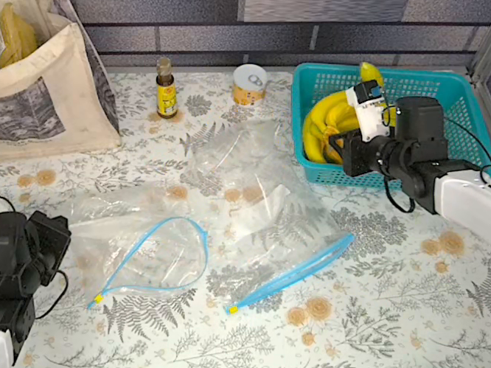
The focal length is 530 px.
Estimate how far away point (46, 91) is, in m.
0.916
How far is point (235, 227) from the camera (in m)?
0.977
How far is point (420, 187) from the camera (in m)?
0.701
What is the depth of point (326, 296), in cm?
90.4
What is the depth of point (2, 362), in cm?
57.9
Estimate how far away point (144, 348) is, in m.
0.847
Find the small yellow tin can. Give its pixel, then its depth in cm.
(248, 80), 113.7 cm
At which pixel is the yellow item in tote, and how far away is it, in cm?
(21, 37), 96.9 cm
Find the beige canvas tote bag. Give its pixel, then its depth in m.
(3, 68), 0.855 m
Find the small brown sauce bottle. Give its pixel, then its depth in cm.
(166, 82), 107.7 cm
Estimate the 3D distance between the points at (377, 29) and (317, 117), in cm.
35.0
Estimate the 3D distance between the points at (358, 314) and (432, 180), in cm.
32.1
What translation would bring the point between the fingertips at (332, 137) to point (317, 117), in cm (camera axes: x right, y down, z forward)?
-2.0, -3.5, 3.3
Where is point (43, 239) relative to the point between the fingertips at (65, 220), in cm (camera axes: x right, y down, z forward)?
-0.6, 0.8, -10.4
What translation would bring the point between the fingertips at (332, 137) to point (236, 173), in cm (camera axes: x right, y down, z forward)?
-16.4, 7.4, 10.0
